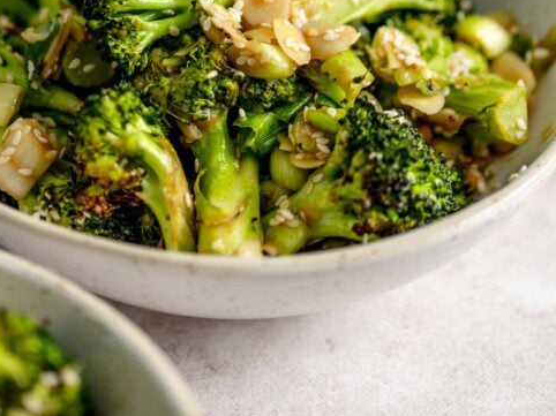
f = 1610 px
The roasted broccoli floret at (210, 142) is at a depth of 0.369 meters.
